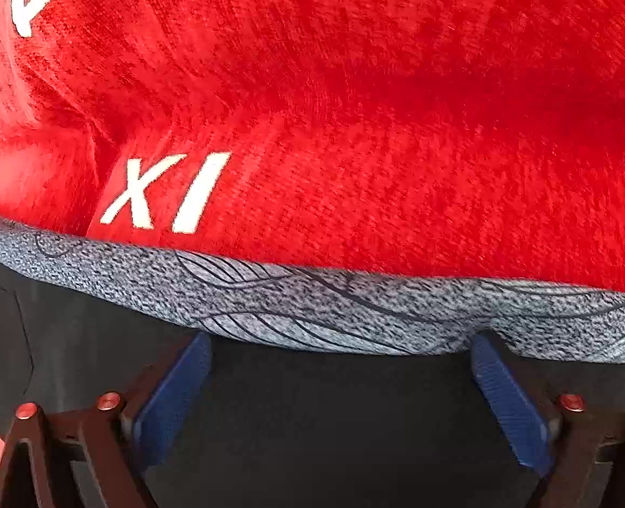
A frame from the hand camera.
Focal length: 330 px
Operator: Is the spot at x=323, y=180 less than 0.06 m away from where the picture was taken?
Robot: no
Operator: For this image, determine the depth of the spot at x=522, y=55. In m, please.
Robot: Depth: 0.082 m.
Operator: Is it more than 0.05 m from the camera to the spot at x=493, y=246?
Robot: yes
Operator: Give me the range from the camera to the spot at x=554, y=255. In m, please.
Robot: I'd estimate 0.106 m.
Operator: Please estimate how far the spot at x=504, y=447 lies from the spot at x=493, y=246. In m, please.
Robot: Approximately 0.077 m.
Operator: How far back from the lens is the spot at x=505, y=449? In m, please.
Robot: 0.088 m from the camera.
